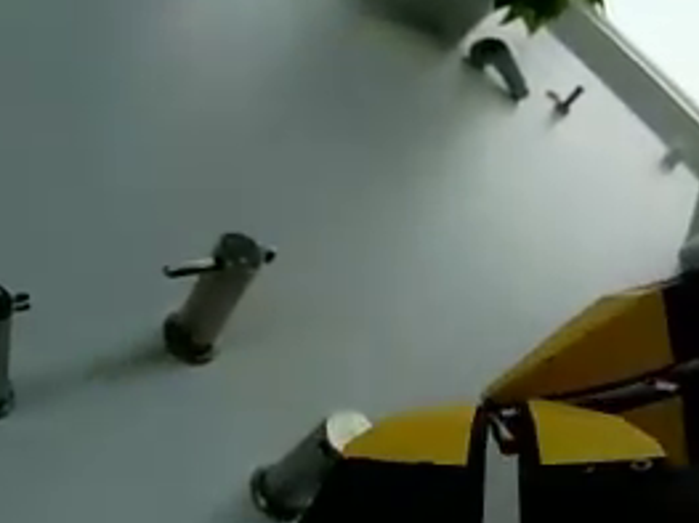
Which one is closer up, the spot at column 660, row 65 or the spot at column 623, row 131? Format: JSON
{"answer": "spot at column 623, row 131"}
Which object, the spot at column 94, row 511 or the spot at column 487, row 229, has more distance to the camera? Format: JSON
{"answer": "spot at column 487, row 229"}
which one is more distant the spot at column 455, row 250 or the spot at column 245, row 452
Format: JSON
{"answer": "spot at column 455, row 250"}
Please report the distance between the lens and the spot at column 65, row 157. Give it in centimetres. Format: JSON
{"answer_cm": 26.8}
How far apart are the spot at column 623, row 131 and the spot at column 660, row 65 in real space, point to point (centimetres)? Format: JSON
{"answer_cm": 109.5}
